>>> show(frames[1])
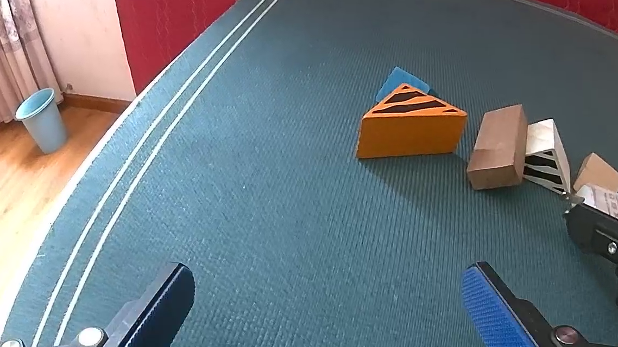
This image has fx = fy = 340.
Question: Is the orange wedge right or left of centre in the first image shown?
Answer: right

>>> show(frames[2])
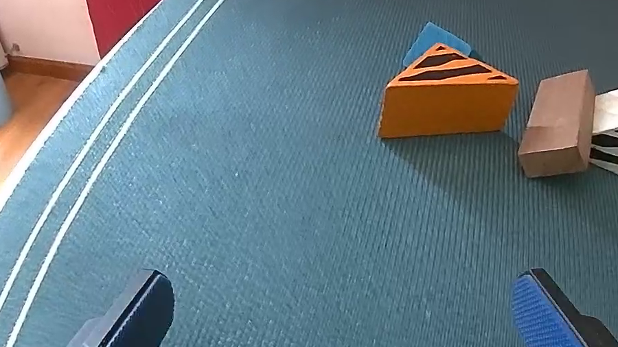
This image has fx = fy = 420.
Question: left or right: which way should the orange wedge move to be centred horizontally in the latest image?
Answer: left

